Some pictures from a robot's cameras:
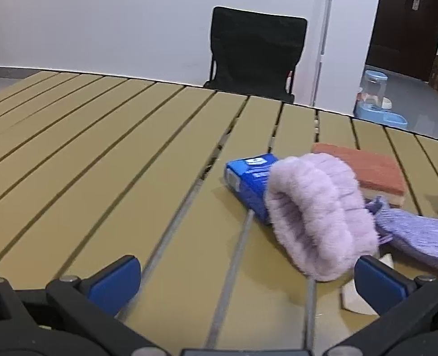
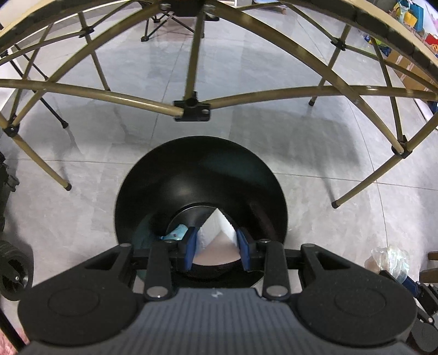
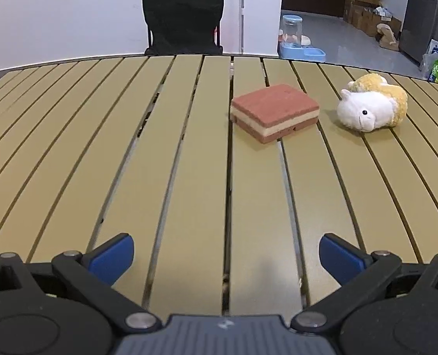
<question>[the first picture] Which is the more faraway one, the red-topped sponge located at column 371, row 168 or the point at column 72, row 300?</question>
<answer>The red-topped sponge located at column 371, row 168.</answer>
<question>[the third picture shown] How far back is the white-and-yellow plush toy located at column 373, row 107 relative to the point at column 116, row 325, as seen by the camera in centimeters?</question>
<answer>27.4cm.</answer>
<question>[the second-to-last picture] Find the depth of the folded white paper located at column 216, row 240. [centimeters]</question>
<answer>12.9cm.</answer>
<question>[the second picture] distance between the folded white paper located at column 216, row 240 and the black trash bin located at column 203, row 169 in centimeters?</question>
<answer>21.8cm.</answer>
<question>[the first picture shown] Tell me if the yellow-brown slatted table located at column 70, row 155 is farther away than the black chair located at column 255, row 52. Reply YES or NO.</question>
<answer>NO.</answer>
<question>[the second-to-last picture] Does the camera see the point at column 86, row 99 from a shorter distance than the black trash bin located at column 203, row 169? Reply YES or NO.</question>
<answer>NO.</answer>
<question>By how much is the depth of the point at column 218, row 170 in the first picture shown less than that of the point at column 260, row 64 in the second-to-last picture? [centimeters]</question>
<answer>44.5cm.</answer>
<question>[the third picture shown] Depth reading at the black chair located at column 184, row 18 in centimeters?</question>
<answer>111.2cm.</answer>
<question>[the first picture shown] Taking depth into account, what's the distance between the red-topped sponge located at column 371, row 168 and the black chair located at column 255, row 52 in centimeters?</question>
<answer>97.8cm.</answer>
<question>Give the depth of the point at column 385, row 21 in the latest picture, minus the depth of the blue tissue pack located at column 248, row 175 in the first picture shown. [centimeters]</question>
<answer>230.2cm.</answer>
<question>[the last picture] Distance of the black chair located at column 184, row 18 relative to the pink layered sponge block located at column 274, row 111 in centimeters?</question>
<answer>100.8cm.</answer>
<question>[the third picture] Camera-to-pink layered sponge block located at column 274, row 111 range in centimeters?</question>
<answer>33.4cm.</answer>
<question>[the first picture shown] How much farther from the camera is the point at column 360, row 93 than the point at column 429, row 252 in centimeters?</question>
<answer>140.9cm.</answer>
